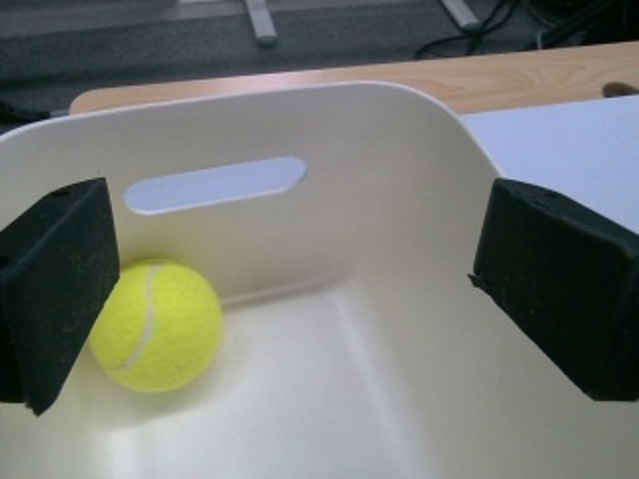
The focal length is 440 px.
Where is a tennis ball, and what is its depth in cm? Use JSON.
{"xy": [156, 334], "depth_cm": 20.7}
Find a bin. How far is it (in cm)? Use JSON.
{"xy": [376, 378], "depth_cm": 24.9}
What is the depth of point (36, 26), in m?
1.454
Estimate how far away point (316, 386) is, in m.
0.248
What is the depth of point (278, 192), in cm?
21.7
